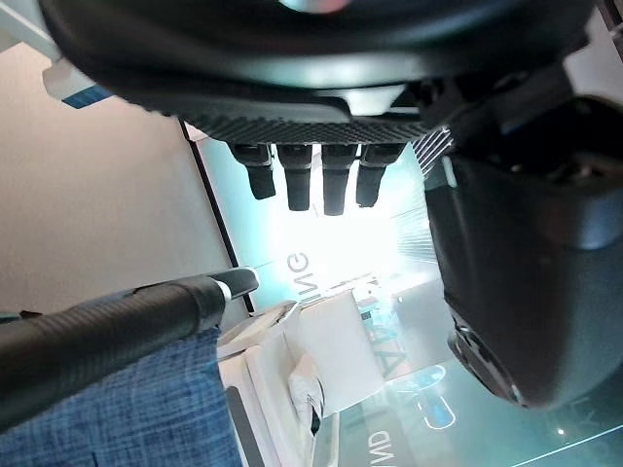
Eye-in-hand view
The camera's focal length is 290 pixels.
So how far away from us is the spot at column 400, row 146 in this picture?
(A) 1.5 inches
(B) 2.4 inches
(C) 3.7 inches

C

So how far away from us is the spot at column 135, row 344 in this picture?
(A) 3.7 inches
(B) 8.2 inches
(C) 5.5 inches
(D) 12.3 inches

A

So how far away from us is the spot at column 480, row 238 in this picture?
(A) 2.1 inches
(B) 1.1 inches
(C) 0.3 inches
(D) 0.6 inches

A

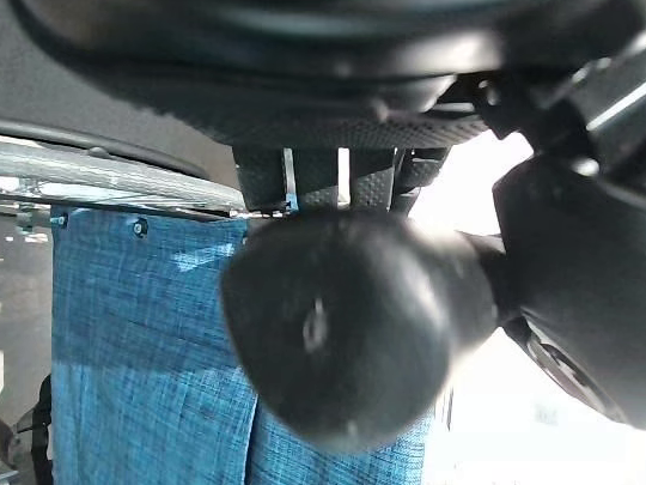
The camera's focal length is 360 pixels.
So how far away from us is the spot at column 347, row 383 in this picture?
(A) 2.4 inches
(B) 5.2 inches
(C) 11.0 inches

A

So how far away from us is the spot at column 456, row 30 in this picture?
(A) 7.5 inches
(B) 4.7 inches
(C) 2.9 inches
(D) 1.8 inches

D

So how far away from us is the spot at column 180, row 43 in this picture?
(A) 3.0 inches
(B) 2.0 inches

B

